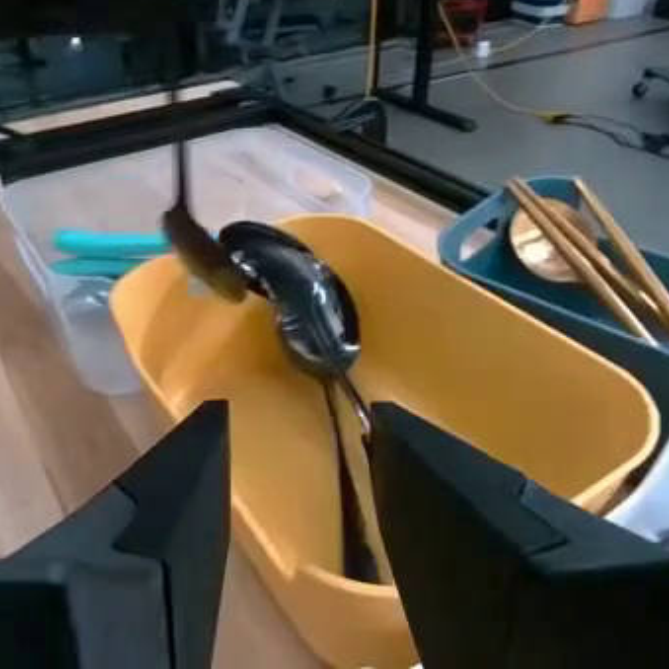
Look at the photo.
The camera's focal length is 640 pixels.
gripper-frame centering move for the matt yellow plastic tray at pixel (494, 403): Right by 9.8 cm, down by 8.1 cm
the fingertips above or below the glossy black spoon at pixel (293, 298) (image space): Below
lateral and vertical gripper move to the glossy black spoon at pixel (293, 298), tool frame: Right by 1.1 cm, down by 4.8 cm
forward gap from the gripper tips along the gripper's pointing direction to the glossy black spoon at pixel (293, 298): 20.0 cm
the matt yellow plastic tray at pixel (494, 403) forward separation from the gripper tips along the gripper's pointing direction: 15.5 cm
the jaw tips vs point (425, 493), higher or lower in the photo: Higher
